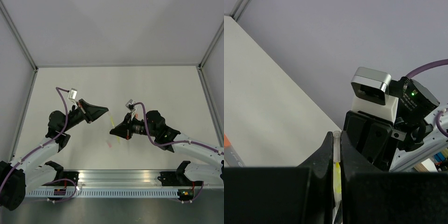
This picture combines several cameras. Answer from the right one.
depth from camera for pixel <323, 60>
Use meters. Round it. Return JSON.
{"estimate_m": 0.78}
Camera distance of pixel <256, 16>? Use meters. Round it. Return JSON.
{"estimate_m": 0.78}
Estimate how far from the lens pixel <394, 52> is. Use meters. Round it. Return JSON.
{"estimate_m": 0.71}
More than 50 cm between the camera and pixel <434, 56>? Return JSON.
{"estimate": true}
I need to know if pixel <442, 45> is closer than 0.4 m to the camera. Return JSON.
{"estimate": false}
